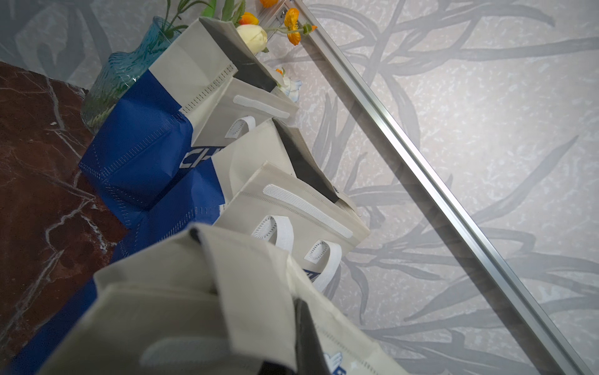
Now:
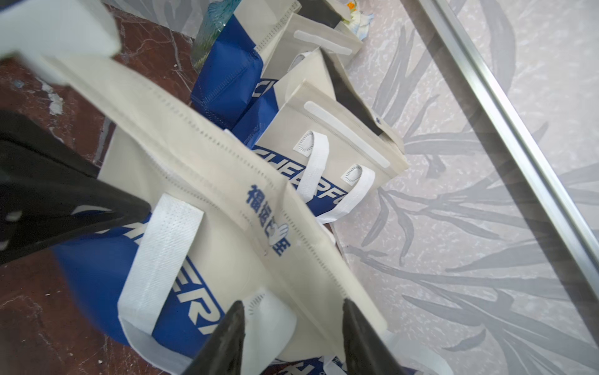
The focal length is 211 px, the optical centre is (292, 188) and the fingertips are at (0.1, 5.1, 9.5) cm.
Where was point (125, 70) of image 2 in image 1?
out of view
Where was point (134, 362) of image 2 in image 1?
out of view
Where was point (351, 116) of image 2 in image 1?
[313, 191]
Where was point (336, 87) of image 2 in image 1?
[294, 162]
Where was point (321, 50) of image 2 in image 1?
[274, 121]
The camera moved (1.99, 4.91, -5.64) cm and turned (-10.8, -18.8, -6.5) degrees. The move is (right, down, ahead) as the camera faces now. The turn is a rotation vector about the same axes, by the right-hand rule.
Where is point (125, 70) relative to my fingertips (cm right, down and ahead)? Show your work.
Match in image 1: out of view, so can't triangulate
Depth by eye ≈ 7.9 cm
Right of the camera ≈ -6.2 cm
Down from the camera ≈ -4.1 cm
From the fingertips = (right, down, depth) - fingertips = (-6.2, -4.1, 7.9) - (0.1, 5.1, 9.5) = (-6.3, -9.2, -1.6) cm
Between the fingers? no
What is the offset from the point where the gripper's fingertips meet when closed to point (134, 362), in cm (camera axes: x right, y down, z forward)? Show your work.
Match in image 1: out of view, so can't triangulate
Depth by eye ≈ 23.5 cm
Right of the camera ≈ -17.7 cm
Down from the camera ≈ 18.1 cm
From the fingertips = (right, down, depth) - fingertips = (-17.7, 18.1, 23.5) - (0.1, 5.1, 9.5) = (-17.8, 13.0, 14.0) cm
Between the fingers? no
